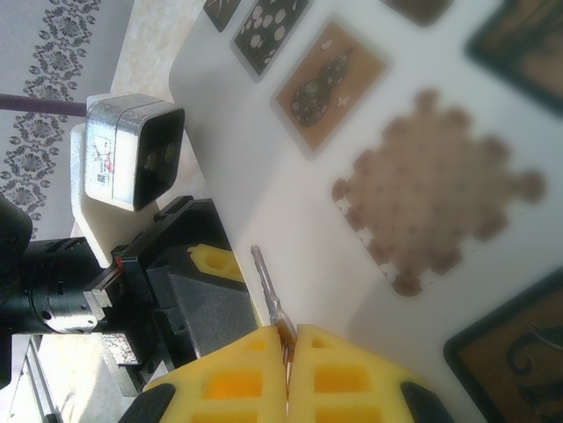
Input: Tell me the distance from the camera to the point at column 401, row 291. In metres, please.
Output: about 0.084 meters
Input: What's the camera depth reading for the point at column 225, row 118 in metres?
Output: about 0.154 meters
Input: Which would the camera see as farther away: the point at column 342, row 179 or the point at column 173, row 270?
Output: the point at column 173, row 270
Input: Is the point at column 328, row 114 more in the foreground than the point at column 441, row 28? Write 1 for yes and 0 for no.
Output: 0
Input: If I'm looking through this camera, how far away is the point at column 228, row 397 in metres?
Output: about 0.073 meters
